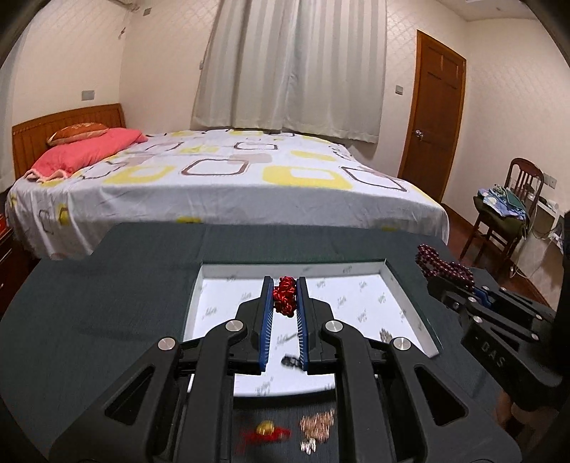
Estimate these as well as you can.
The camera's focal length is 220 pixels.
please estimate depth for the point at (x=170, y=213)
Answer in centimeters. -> 53.1 cm.
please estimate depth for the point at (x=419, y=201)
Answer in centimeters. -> 59.0 cm.
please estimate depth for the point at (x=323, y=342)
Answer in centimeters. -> 7.0 cm.
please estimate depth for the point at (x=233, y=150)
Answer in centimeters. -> 95.1 cm.
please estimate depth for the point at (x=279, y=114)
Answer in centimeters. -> 163.7 cm.
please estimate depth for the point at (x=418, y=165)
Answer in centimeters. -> 199.7 cm.
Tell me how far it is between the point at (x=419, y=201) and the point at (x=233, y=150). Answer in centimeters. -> 80.1 cm.
